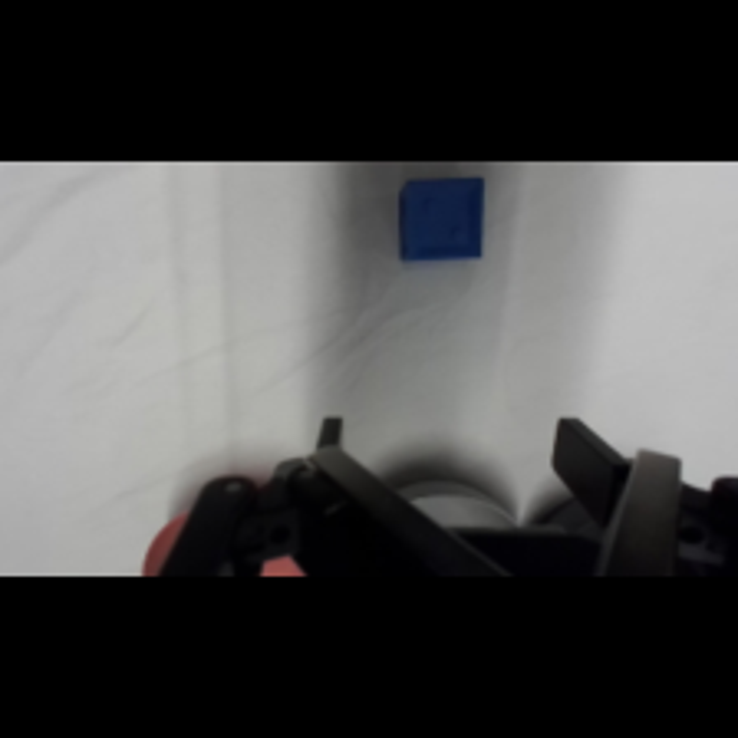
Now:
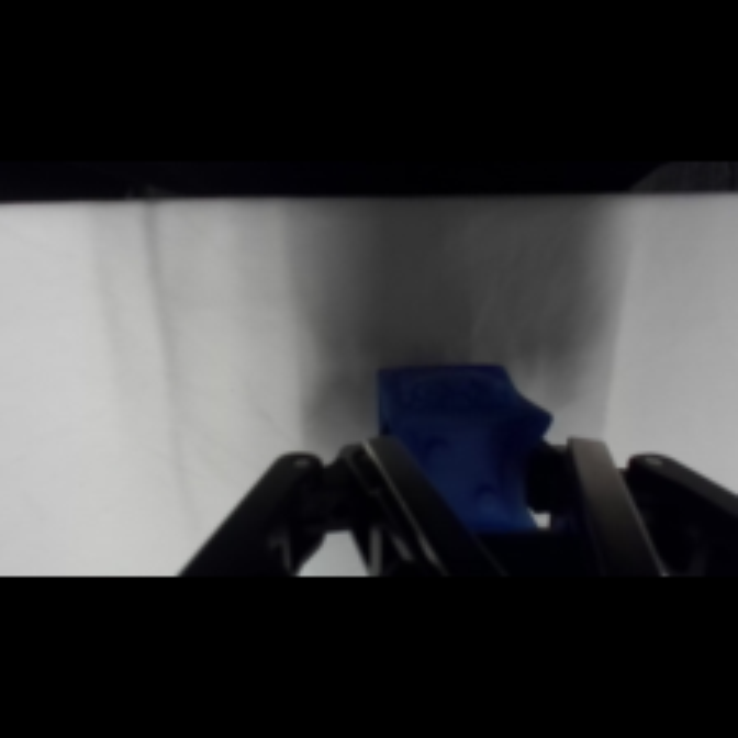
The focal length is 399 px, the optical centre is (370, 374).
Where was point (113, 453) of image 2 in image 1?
[237, 236]
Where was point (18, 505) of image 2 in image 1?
[172, 269]
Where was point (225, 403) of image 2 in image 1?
[309, 206]
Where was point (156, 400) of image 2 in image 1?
[267, 202]
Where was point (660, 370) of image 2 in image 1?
[554, 200]
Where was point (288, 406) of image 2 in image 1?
[346, 210]
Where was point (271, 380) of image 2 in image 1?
[338, 193]
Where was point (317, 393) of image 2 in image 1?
[364, 203]
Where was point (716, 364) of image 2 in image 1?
[584, 198]
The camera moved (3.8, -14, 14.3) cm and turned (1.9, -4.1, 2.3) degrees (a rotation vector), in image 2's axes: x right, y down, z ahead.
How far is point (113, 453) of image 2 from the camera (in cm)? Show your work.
Match in image 1: (237, 236)
Lens distortion: small
Corrected for the turn = (237, 236) rotated by (-1.9, 4.1, -2.3) degrees = (264, 258)
Disparity in y = 258 − 453 = -195 px
Pixels from centre = 258 − 374 = -116 px
Depth = (focal length × move down − pixels from centre × move ahead) / disparity = (399 × (-14) − (-116) × 14.3) / (-195) = (-5586 − (-1658.8)) / (-195) = -3927.2 / (-195) = 20.1 cm
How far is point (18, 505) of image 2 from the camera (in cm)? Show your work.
Match in image 1: (172, 269)
Lens distortion: small
Corrected for the turn = (172, 269) rotated by (-1.9, 4.1, -2.3) degrees = (204, 293)
Disparity in y = 293 − 505 = -212 px
Pixels from centre = 293 − 374 = -81 px
Depth = (focal length × move down − pixels from centre × move ahead) / disparity = (399 × (-14) − (-81) × 14.3) / (-212) = (-5586 − (-1158.3)) / (-212) = -4427.7 / (-212) = 20.9 cm
